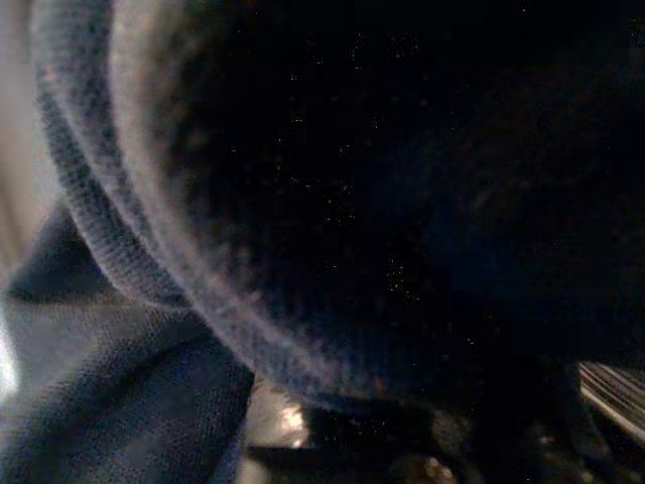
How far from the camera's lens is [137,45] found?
5.3 centimetres

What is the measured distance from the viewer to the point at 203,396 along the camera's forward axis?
0.259 ft

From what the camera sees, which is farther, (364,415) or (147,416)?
(147,416)

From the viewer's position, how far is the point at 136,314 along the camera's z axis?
3.02 inches

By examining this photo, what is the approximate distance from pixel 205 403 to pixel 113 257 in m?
0.034

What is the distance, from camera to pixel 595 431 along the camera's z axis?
67 millimetres

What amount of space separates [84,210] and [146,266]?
0.013 metres

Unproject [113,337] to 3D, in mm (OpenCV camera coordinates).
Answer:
(-39, 19, 76)

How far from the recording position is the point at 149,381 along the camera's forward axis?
0.079 metres

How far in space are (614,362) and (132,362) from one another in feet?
0.264

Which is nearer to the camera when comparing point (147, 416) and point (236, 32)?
point (236, 32)

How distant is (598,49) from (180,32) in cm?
5.4

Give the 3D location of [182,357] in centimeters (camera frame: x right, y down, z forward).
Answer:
(-2.7, 2.3, 7.9)

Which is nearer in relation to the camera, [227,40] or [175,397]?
[227,40]

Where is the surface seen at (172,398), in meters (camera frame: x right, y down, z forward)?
(-0.029, 0.031, 0.079)

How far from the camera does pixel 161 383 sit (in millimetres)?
79

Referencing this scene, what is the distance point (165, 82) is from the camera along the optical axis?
0.053 m

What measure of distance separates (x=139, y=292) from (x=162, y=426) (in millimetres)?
30

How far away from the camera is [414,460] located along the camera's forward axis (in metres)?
0.056

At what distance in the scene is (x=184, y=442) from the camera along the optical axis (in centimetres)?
7.7
